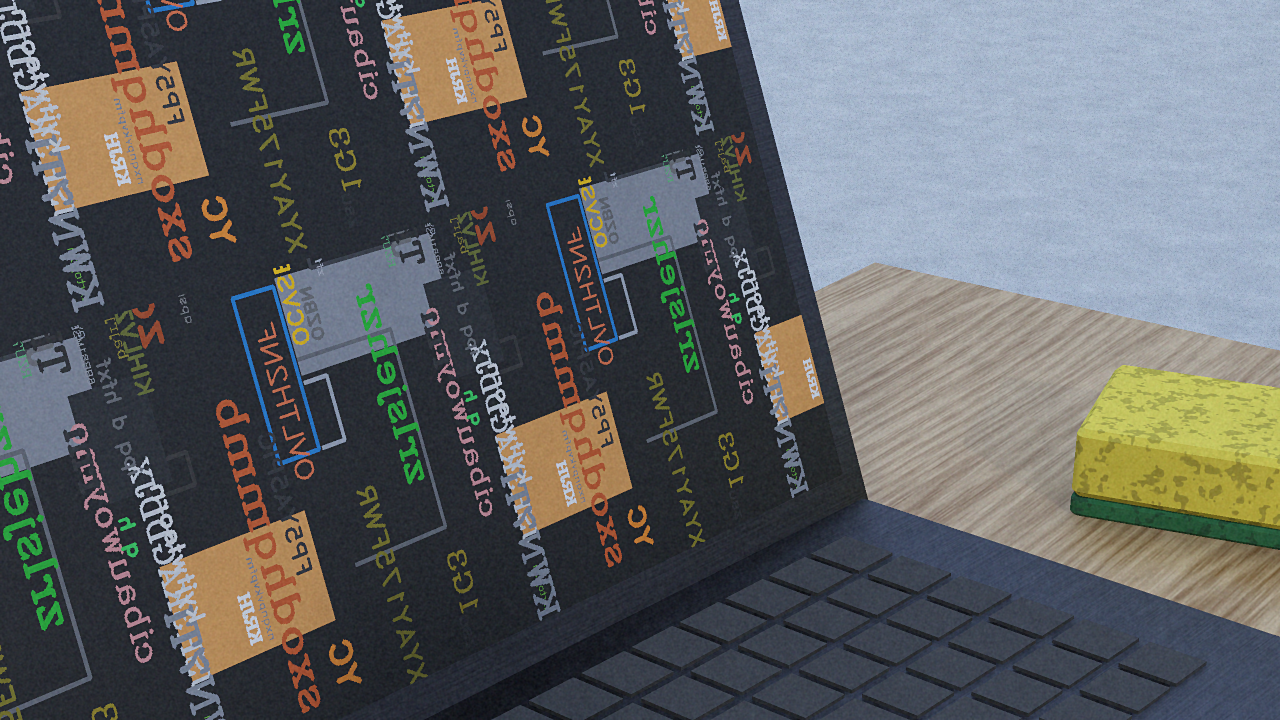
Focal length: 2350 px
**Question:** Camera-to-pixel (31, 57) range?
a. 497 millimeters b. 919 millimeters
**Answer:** a.

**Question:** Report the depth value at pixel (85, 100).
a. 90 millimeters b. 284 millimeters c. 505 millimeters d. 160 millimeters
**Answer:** c.

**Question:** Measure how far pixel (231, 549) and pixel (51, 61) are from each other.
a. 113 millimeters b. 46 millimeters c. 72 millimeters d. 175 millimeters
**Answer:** a.

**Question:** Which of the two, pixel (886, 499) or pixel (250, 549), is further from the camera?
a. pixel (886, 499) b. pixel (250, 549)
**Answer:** a.

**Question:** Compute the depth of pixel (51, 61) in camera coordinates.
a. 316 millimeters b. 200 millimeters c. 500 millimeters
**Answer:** c.

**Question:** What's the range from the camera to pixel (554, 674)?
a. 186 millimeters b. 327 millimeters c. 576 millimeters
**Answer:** c.

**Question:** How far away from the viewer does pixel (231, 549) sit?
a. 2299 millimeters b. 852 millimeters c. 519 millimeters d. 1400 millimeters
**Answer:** c.

